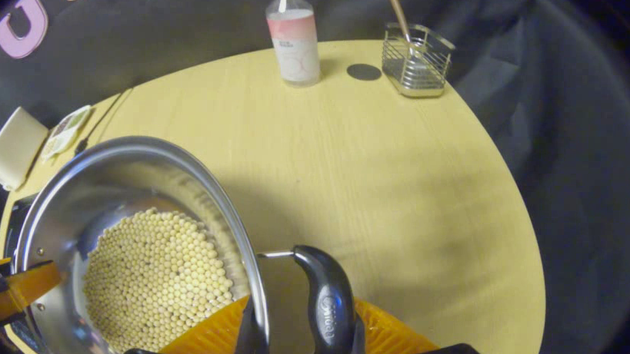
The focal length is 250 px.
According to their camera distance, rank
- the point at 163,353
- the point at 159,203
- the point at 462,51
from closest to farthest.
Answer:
the point at 163,353
the point at 159,203
the point at 462,51

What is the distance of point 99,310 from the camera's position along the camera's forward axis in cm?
13.8

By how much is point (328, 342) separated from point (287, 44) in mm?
343

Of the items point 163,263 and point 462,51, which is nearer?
point 163,263

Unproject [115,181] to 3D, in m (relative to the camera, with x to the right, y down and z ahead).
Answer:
(-0.182, 0.000, 0.173)

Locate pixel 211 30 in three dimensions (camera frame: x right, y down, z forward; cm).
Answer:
(-18.5, -32.3, 36.0)

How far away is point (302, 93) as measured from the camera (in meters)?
0.34

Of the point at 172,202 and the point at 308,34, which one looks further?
the point at 308,34

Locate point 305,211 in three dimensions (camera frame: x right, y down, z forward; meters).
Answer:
(-0.009, 0.038, 0.236)

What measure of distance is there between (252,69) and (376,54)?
233 millimetres

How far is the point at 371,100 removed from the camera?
12.86 inches

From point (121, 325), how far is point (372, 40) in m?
0.66

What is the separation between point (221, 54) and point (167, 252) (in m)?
0.44

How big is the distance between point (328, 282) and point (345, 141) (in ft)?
0.68

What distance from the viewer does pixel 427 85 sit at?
31.0 cm

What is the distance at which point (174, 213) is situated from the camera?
0.627 ft

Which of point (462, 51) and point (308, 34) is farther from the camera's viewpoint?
point (462, 51)

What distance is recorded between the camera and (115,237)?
18.2 centimetres

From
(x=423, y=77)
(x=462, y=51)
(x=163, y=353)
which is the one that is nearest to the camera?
(x=163, y=353)

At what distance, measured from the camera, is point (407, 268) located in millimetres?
199

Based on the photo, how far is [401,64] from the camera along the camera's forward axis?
31.0 centimetres

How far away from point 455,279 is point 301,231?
0.16m

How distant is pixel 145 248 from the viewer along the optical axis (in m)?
0.18
